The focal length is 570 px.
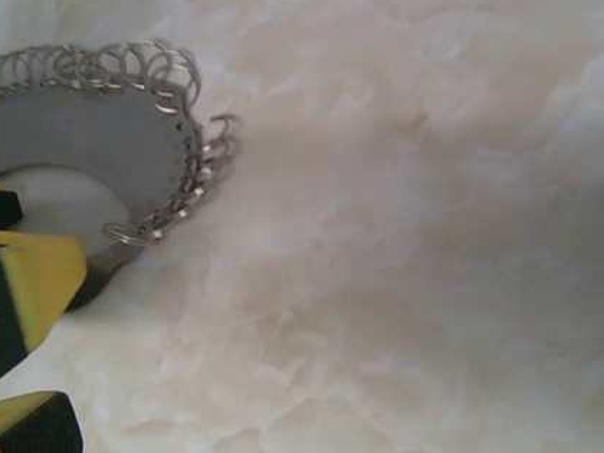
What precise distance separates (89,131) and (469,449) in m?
0.224

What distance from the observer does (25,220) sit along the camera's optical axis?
0.285 m

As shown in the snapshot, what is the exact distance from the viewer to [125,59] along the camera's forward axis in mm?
290

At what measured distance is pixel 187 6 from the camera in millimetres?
282

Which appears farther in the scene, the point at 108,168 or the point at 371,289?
the point at 108,168

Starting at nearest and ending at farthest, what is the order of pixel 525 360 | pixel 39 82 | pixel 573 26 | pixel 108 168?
pixel 525 360 → pixel 573 26 → pixel 108 168 → pixel 39 82

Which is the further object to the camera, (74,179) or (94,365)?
(74,179)

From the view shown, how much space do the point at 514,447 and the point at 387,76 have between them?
14.0 cm

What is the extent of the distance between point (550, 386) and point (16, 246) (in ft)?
0.539

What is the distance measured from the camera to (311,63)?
0.783 ft

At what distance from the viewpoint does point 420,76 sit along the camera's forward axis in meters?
0.214

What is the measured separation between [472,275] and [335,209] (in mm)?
57

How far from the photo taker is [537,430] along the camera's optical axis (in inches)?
6.37

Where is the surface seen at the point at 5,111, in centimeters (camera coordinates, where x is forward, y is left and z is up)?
(31.9, 16.1, 6.3)

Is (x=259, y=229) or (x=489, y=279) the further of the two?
(x=259, y=229)

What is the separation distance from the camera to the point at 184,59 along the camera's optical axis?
0.272 meters

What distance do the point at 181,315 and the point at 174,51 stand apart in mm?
130

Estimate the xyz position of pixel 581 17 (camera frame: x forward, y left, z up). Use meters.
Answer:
(0.192, -0.101, 0.075)

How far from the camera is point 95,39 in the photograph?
0.304 meters

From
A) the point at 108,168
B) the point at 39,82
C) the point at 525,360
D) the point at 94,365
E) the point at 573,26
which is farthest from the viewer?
the point at 39,82

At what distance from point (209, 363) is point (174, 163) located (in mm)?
90

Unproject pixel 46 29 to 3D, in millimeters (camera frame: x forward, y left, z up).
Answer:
(326, 143, 111)

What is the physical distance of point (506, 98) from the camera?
0.643 ft
